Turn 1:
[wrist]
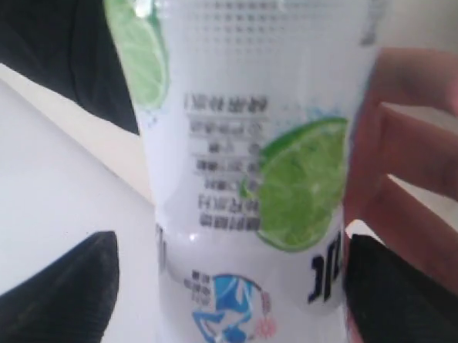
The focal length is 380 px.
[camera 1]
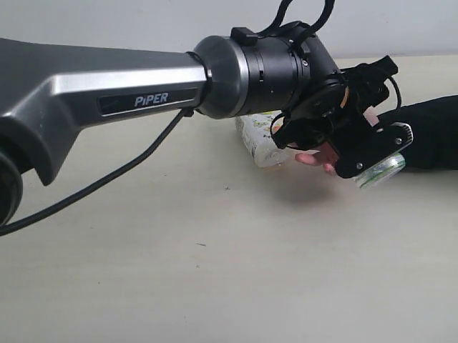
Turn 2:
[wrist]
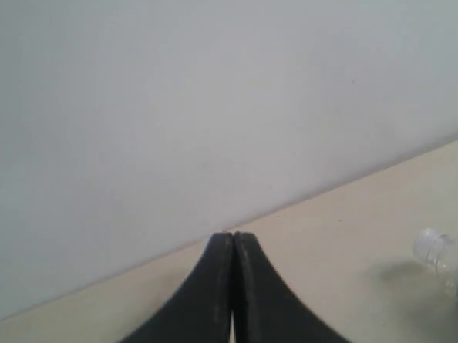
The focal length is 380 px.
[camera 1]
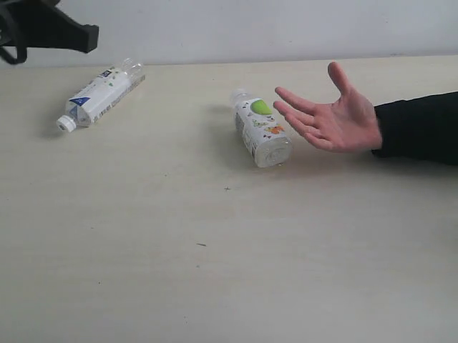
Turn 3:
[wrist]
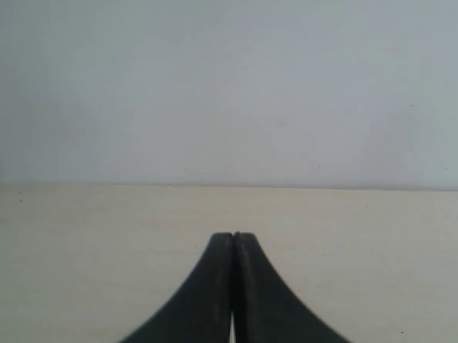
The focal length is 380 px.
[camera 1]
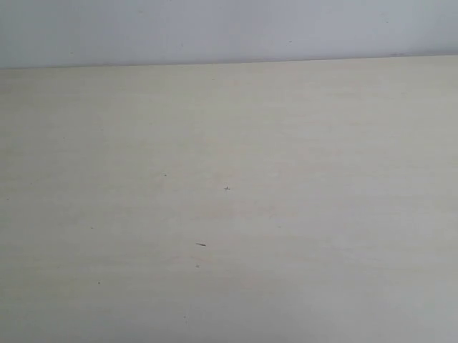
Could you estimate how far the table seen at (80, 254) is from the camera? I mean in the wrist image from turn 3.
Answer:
approximately 19.7 in
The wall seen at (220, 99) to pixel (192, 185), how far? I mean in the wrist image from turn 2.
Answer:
approximately 5.0 in
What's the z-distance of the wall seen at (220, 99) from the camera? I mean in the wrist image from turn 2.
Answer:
approximately 18.1 in
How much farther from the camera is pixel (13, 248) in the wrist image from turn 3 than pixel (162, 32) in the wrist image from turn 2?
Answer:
4.2 in
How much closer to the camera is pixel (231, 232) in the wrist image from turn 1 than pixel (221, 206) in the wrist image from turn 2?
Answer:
18.4 in
